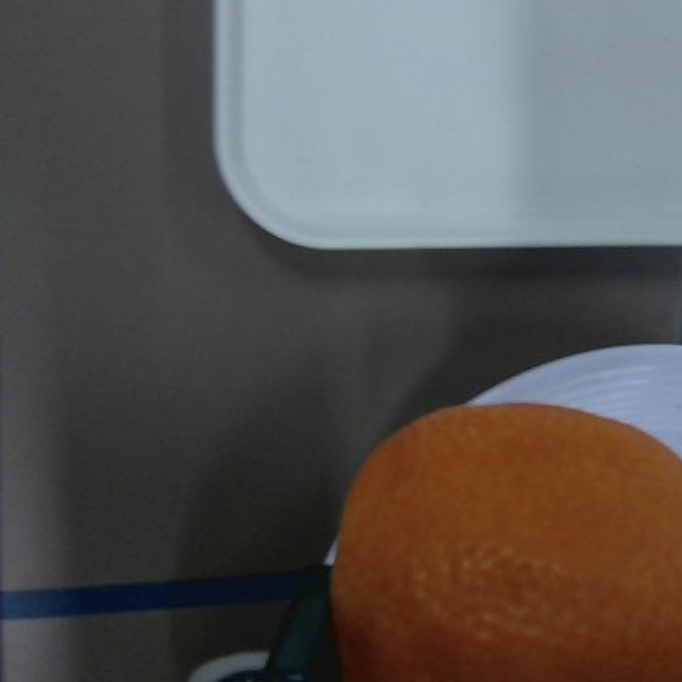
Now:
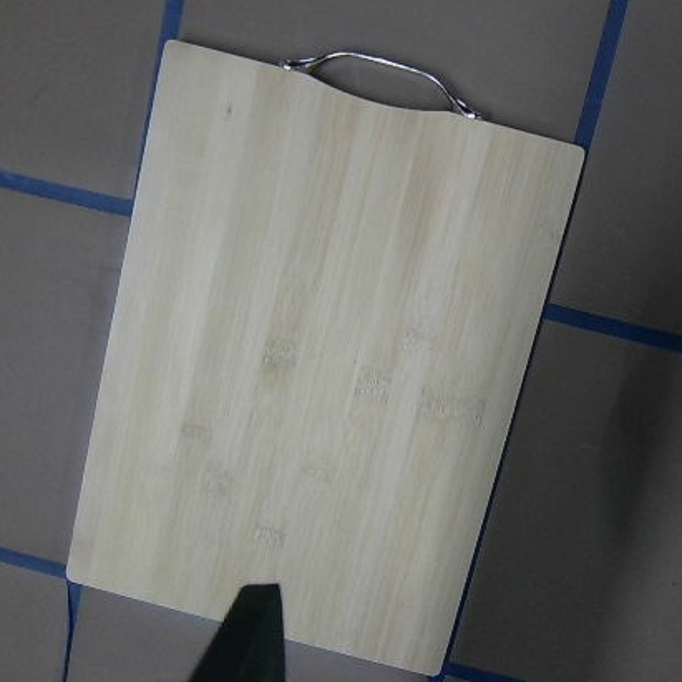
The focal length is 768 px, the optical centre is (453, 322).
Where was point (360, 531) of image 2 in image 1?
out of view
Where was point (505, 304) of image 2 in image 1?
out of view
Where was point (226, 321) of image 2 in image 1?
out of view
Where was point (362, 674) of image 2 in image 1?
out of view
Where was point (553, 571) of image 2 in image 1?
out of view
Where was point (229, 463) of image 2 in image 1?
out of view
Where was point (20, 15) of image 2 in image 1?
out of view
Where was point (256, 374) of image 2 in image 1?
out of view
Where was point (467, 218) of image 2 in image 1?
out of view
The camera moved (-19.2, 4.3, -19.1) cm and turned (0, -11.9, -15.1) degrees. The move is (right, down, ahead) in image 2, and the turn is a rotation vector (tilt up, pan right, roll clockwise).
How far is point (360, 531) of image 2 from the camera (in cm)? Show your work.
Same point in image 1: out of view, so can't triangulate
Depth by eye ≈ 46.8 cm
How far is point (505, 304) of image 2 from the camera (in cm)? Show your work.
Same point in image 1: out of view, so can't triangulate
Depth by eye ≈ 44.3 cm
